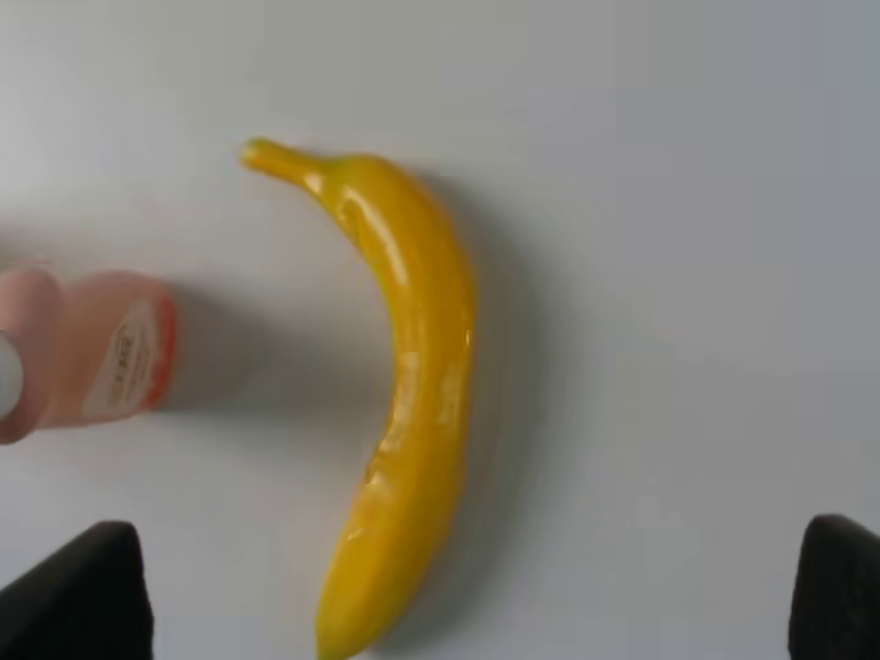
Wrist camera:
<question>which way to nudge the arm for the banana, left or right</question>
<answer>left</answer>
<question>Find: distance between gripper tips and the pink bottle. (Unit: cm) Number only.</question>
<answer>18.4</answer>
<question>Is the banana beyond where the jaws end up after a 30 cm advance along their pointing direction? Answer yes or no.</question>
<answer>No</answer>
